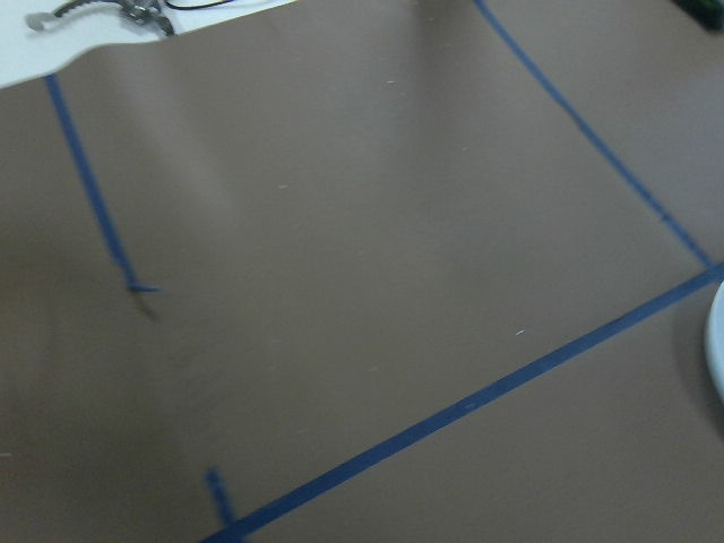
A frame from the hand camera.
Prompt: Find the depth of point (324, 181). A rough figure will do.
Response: Around 17 in.

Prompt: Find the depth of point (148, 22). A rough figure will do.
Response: Around 20 in.

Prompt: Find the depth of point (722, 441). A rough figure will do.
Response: Around 14 in.

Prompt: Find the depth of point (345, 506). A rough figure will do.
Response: Around 13 in.

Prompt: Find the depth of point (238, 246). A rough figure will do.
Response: Around 15 in.

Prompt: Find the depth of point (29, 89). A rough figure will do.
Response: Around 17 in.

